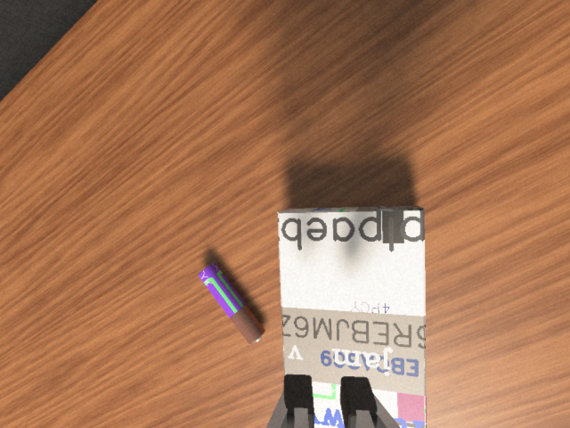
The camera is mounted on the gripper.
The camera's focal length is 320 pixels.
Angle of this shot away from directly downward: 17°
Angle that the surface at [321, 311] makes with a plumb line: 90°
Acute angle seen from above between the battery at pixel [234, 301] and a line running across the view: 49°
